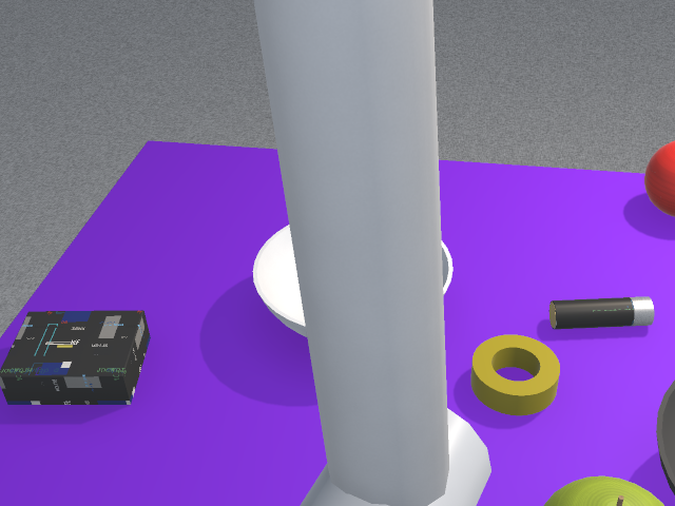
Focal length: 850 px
Question: For this image, determine the depth of the box near (76,357). Answer in a sentence.
Answer: Relative to the camera, the box near (76,357) sits at a depth of 22.7 inches.

Question: distance the box near (76,357) and the battery near (601,312)
Answer in a sentence.
Answer: The estimated distance from the battery near (601,312) to the box near (76,357) is 14.6 inches.

Question: Checking: how far is the battery near (601,312) from my camera right now? Answer in a sentence.
Answer: Along the camera's viewing axis, the battery near (601,312) is 24.0 inches out.

Question: Give the depth of pixel (74,156) relative to the camera. Answer in a sentence.
Answer: The picture puts pixel (74,156) at a depth of 81.9 inches.

